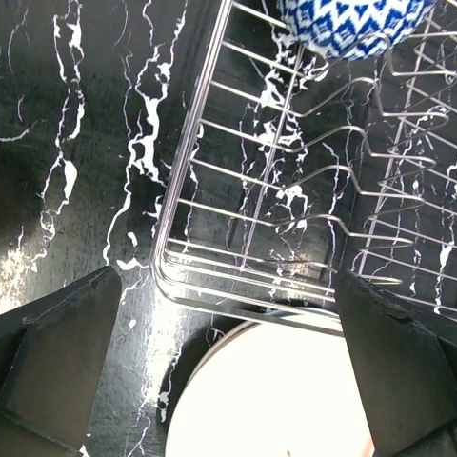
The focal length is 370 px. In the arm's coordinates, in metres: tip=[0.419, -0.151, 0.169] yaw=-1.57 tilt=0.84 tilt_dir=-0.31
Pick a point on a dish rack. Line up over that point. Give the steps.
Dish rack: at (429, 170)
Spot straight below the gripper: (167, 241)
Gap right in the picture ≈ 0.261 m
Gap up in the picture ≈ 0.067 m
Picture right, in the arm's axes = (cos(yaw), sin(yaw)) = (cos(-1.57), sin(-1.57)) = (0.001, -1.000)
Picture up, in the arm's axes = (-sin(yaw), cos(yaw)) = (1.000, 0.001)
Move = gap right * picture right + gap up * picture up = 0.261 * (0.001, -1.000) + 0.067 * (1.000, 0.001) = (0.067, -0.261) m
Target = tip + move = (0.419, -0.151) + (0.067, -0.261) = (0.486, -0.412) m
Distance to move = sqrt(0.067^2 + (-0.261)^2) = 0.269 m
Lined up to begin with (within 0.02 m)? 0.269 >= 0.02, so no
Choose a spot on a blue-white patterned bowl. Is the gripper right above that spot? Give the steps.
Blue-white patterned bowl: at (328, 26)
Spot straight below the gripper: (167, 241)
Gap right in the picture ≈ 0.094 m
Gap up in the picture ≈ 0.149 m
Picture right, in the arm's axes = (cos(yaw), sin(yaw)) = (cos(-1.57), sin(-1.57)) = (0.001, -1.000)
Picture up, in the arm's axes = (-sin(yaw), cos(yaw)) = (1.000, 0.001)
Move = gap right * picture right + gap up * picture up = 0.094 * (0.001, -1.000) + 0.149 * (1.000, 0.001) = (0.149, -0.094) m
Target = tip + move = (0.419, -0.151) + (0.149, -0.094) = (0.568, -0.245) m
Distance to move = sqrt(0.149^2 + (-0.094)^2) = 0.176 m
Lined up (within 0.02 m)? 0.176 >= 0.02, so no
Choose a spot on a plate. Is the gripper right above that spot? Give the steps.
Plate: at (275, 394)
Spot straight below the gripper: (167, 241)
Gap right in the picture ≈ 0.090 m
Gap up in the picture ≈ -0.134 m
Picture right, in the arm's axes = (cos(yaw), sin(yaw)) = (cos(-1.57), sin(-1.57)) = (0.001, -1.000)
Picture up, in the arm's axes = (-sin(yaw), cos(yaw)) = (1.000, 0.001)
Move = gap right * picture right + gap up * picture up = 0.090 * (0.001, -1.000) + (-0.134) * (1.000, 0.001) = (-0.134, -0.090) m
Target = tip + move = (0.419, -0.151) + (-0.134, -0.090) = (0.285, -0.241) m
Distance to move = sqrt((-0.134)^2 + (-0.090)^2) = 0.161 m
Lined up (within 0.02 m)? 0.161 >= 0.02, so no
